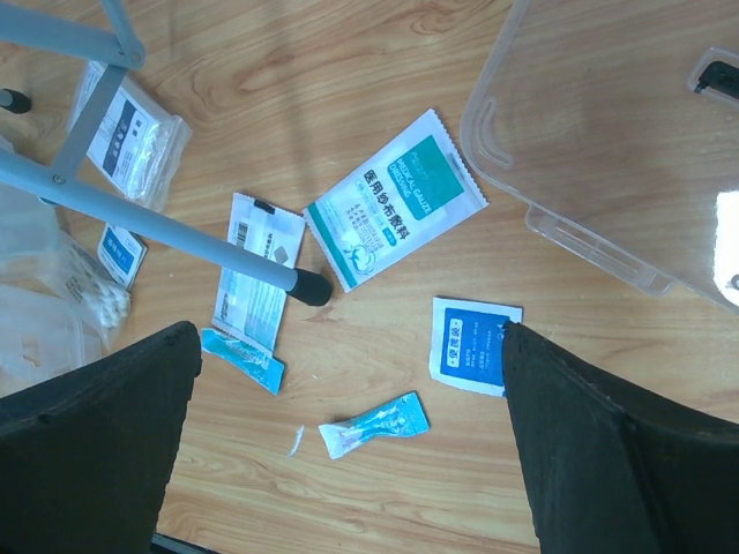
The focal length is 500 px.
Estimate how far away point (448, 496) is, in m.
0.295
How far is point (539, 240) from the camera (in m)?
0.247
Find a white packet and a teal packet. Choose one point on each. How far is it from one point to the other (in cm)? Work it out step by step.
White packet: at (408, 195), depth ≈ 27.6 cm
Teal packet: at (398, 420), depth ≈ 30.0 cm
Difference in the image plane ≈ 13.3 cm
Depth difference = 30.0 - 27.6 = 2.4 cm
Total distance = √(difference in the image plane² + depth difference²) = √(13.3² + 2.4²) = 13.5 cm
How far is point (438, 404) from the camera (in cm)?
28.9
